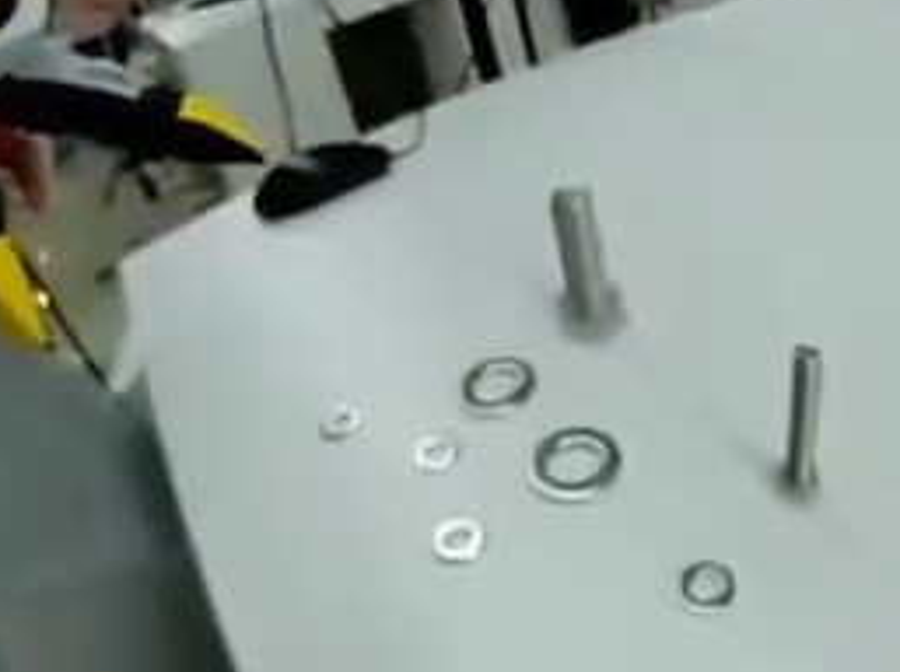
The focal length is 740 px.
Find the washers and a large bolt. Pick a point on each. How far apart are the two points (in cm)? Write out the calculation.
Washers: at (579, 460), depth ≈ 28.1 cm
Large bolt: at (586, 260), depth ≈ 31.6 cm
Gap across the image ≈ 8.3 cm
Depth gap = 31.6 - 28.1 = 3.5 cm
Total distance = √(gap across the image² + depth gap²) = √(8.3² + 3.5²) = 9.0 cm
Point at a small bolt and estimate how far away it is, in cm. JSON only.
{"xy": [803, 418], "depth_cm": 21.8}
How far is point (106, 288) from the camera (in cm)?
233.5
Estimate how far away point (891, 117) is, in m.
0.440
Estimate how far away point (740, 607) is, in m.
0.214
